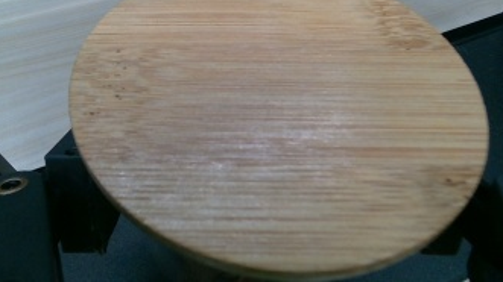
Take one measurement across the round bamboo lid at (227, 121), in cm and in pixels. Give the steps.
Physical span ≈ 6.0 cm
Edges: (72, 121), (487, 121)
Span in the image = 487 - 72 = 415 px
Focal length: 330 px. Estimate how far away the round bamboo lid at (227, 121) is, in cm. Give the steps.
Distance = focal length × physical span / span in the image = 330 × 6.0 / 415 = 4.8 cm
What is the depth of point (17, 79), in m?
0.196
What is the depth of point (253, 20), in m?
0.060
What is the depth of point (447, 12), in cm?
23.5
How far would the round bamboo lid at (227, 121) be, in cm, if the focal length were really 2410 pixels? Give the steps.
Distance = focal length × physical span / span in the image = 2410 × 6.0 / 415 = 34.8 cm
